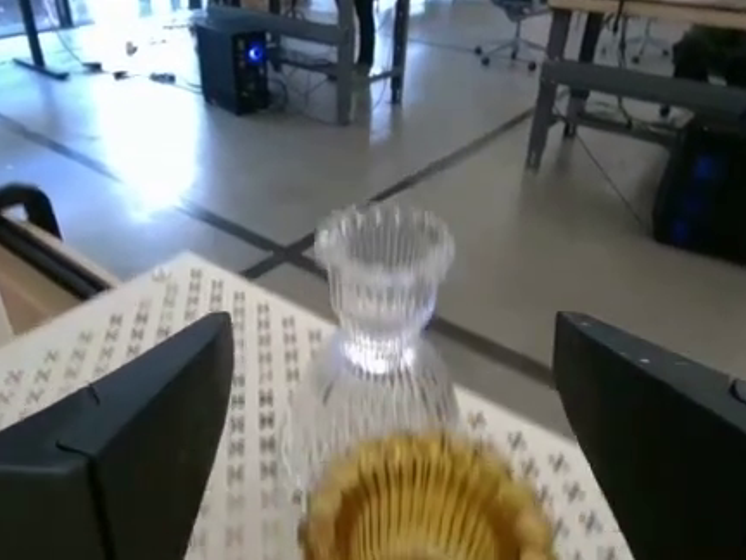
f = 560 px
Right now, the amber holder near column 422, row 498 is 2.9 centimeters from the gripper tips.
